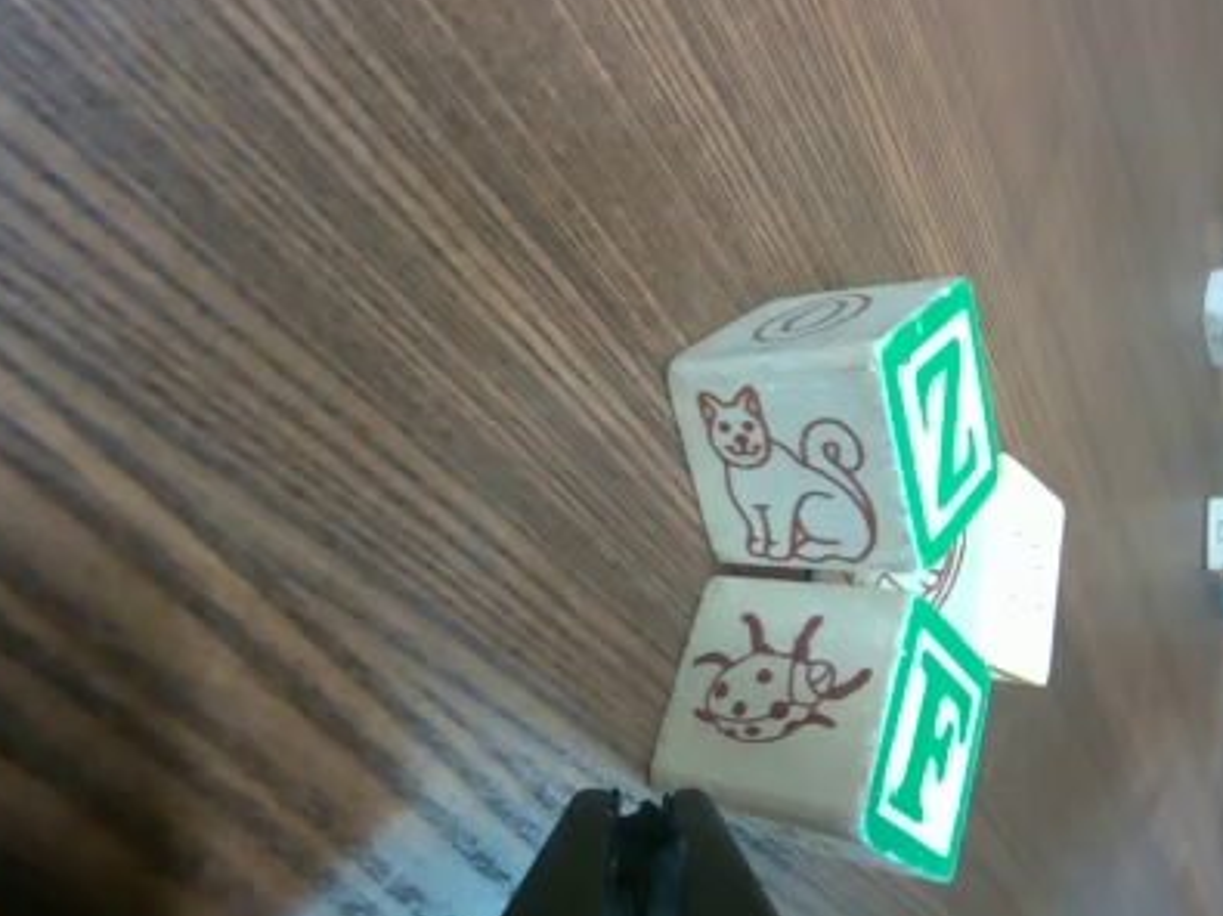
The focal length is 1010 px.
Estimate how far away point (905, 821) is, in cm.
11.3
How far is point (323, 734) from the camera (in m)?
0.092
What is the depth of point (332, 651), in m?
0.093
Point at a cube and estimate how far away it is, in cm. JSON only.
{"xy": [825, 716], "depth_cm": 11.3}
